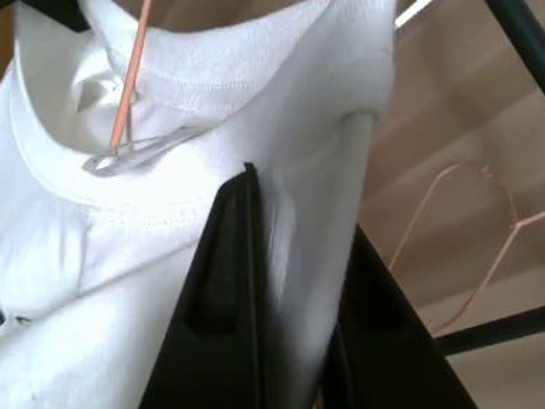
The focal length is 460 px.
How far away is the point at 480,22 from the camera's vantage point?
59.9 cm

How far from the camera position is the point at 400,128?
704 millimetres

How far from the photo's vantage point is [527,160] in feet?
1.96

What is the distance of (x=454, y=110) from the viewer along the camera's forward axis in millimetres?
646

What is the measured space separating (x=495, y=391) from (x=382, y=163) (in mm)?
381

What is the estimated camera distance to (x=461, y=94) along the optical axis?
63.5 cm

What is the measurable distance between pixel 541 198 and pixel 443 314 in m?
0.23

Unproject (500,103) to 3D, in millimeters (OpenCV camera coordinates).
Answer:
(289, -129, 605)

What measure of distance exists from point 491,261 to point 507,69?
0.26m

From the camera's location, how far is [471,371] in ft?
2.35

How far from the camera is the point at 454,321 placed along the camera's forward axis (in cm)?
71.1

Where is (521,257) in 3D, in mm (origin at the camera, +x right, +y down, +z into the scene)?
(329, 70, 628)

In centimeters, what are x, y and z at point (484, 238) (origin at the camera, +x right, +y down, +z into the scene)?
(29.4, 4.7, 65.7)

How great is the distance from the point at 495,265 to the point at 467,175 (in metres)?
0.13

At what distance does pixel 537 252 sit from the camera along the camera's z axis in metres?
0.61

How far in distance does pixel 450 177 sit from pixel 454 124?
0.07 m

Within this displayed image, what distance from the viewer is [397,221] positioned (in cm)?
74.6
